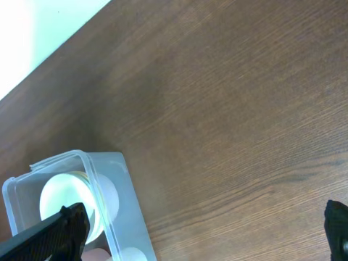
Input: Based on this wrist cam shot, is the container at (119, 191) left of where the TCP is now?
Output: yes
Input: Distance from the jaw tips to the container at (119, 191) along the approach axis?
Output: Approximately 22.4 centimeters.
